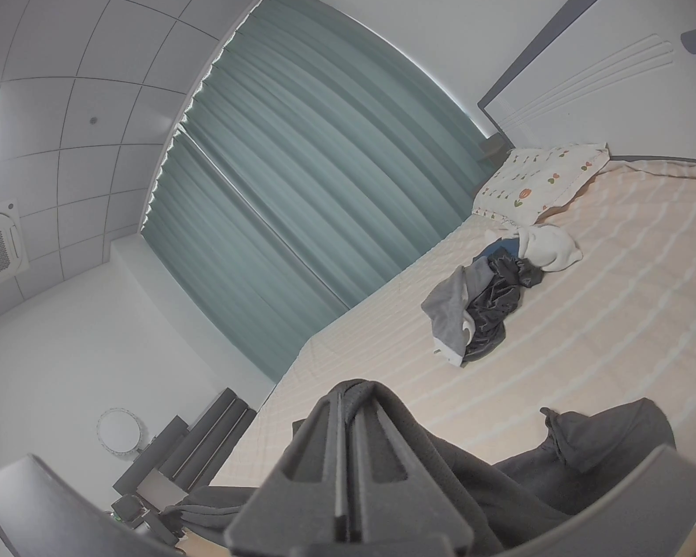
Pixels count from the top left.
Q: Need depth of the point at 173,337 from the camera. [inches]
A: 89.2 in
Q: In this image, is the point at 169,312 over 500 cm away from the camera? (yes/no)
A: no
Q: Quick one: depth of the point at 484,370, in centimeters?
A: 41.9 cm
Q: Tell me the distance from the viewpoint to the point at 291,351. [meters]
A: 2.498 m
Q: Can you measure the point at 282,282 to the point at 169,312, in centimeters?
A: 157.7 cm
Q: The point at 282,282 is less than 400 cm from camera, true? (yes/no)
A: yes
